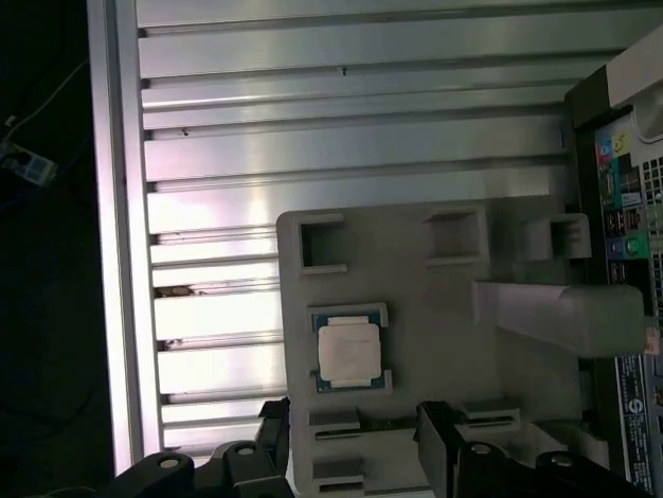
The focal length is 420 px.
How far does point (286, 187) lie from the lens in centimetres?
31.6

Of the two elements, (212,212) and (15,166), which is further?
(15,166)

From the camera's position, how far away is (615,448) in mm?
298

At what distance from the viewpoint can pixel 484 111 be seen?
1.060 ft

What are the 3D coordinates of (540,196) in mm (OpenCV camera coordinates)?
(158, -40, 316)

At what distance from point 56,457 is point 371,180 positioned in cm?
125.0

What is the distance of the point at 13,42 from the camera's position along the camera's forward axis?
45.20 inches

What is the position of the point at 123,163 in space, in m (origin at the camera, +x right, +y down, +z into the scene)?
(-0.159, -0.065, 0.319)

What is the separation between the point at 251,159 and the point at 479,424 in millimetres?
251

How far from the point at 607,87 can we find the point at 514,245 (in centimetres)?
11.8

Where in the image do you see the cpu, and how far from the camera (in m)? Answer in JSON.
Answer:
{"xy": [348, 351], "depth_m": 0.291}

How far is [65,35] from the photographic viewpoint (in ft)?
3.773

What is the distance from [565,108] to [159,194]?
0.317m

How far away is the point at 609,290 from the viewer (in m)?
0.174

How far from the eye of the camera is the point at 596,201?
0.302 meters

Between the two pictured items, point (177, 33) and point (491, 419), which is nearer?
point (491, 419)

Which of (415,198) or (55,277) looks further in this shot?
(55,277)

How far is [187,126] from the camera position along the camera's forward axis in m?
0.318
